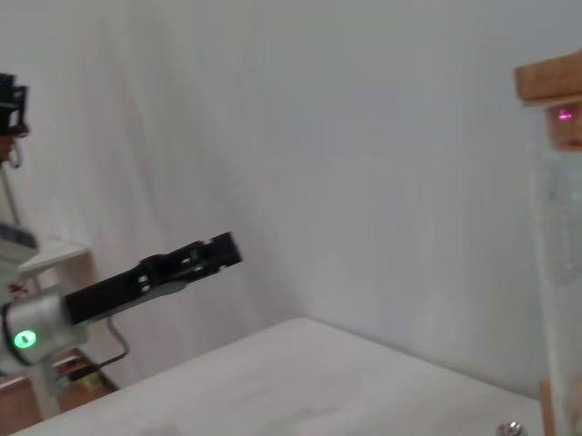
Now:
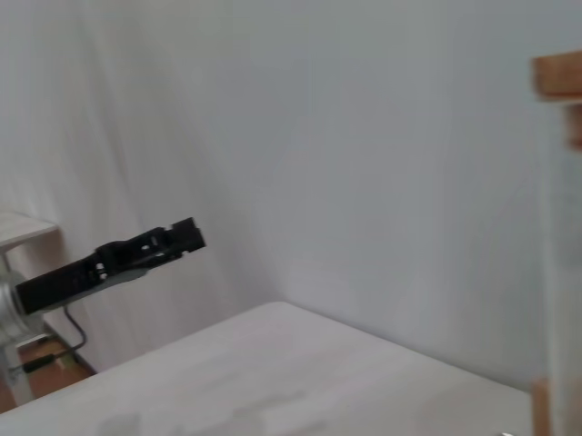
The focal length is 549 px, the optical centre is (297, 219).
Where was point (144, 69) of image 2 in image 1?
[171, 96]
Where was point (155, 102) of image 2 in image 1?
[181, 126]
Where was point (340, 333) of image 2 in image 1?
[359, 347]
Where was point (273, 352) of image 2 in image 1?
[293, 365]
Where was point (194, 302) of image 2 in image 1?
[218, 320]
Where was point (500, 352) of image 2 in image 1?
[514, 362]
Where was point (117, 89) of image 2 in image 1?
[146, 115]
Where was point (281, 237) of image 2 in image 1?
[301, 253]
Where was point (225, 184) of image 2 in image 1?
[248, 203]
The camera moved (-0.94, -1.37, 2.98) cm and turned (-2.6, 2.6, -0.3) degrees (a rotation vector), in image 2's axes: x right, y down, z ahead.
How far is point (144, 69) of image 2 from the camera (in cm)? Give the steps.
In image 1: (171, 96)
Lens distortion: small
With the camera's turn undone = (171, 96) rotated by (2.6, -2.6, 0.3) degrees = (144, 67)
Disparity in y = 67 - 69 = -2 px, too small to triangulate
Estimated depth ≈ 104.5 cm
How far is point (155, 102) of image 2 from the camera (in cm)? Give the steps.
In image 1: (181, 126)
Lens distortion: small
With the camera's turn undone = (181, 126) rotated by (2.6, -2.6, 0.3) degrees = (154, 98)
Disparity in y = 98 - 102 = -4 px, too small to triangulate
Estimated depth ≈ 105.0 cm
